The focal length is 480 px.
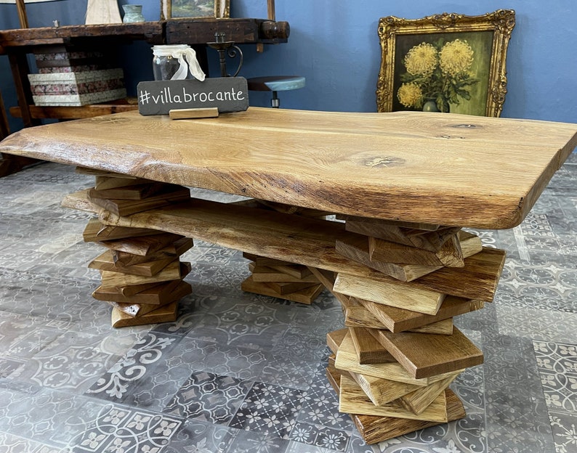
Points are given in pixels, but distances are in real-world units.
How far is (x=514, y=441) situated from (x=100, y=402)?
3.56 feet

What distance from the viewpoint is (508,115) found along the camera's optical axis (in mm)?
3496

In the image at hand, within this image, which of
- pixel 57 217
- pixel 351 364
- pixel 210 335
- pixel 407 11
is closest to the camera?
pixel 351 364

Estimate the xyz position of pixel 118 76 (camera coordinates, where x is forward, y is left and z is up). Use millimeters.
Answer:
(3893, 1366, 1208)

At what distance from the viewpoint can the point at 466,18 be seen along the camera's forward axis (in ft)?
10.9

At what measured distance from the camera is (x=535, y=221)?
99.8 inches

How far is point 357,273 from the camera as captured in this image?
3.70ft

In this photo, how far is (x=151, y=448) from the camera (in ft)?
3.90

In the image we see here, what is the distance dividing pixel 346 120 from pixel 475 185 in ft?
2.72

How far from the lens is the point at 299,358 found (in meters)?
1.51

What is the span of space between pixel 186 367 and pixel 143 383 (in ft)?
0.43

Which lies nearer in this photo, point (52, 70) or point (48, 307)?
point (48, 307)

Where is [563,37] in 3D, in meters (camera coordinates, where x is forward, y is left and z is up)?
(3.22, -1.83, 1.26)

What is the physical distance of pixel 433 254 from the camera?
1.01 m

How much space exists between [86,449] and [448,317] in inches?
36.7

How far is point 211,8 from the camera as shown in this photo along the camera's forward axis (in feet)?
11.9

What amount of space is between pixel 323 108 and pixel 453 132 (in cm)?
264

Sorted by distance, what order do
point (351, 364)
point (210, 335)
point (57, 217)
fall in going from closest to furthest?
point (351, 364), point (210, 335), point (57, 217)

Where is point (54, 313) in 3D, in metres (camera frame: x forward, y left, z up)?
(1.81, 0.88, -0.33)

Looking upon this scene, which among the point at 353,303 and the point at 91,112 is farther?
the point at 91,112

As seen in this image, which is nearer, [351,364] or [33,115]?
[351,364]

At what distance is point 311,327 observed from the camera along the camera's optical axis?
5.49 feet

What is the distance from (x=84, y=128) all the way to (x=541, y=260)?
189cm
